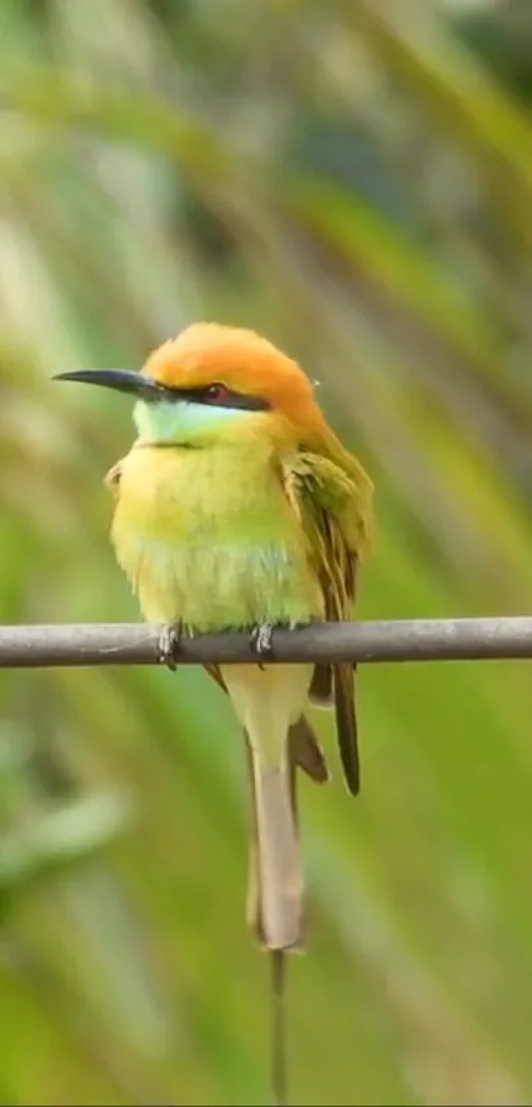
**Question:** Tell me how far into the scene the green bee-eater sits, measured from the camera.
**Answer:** 672 mm

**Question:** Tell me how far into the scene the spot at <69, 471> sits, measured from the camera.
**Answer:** 765 mm

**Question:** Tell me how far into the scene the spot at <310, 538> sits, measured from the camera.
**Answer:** 670 mm

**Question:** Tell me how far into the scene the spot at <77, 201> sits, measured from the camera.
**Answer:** 854 mm

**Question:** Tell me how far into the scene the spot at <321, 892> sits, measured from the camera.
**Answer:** 860 mm

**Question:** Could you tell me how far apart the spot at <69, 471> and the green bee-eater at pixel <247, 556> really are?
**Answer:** 108 mm

